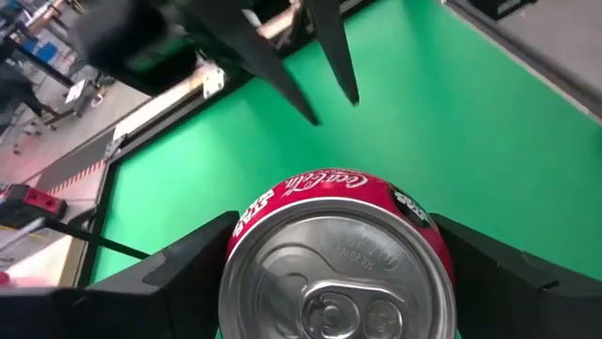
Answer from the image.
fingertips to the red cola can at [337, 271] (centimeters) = 3.4
